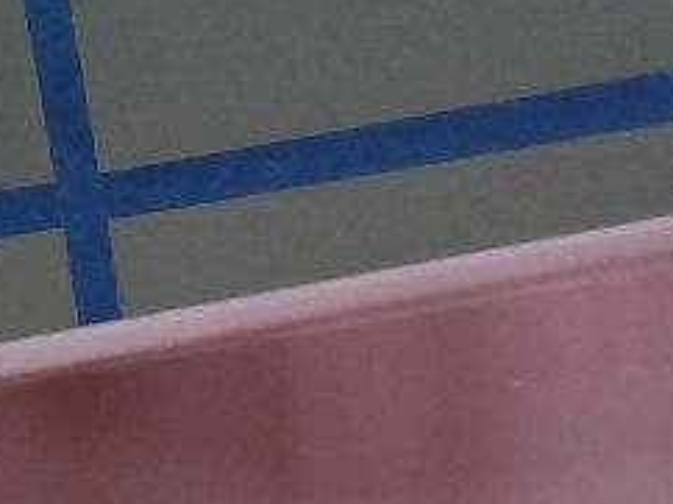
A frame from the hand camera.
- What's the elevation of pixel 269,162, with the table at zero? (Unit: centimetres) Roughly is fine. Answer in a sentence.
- Its height is 0 cm.
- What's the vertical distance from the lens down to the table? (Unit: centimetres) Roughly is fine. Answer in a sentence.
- The camera is at 26 cm.
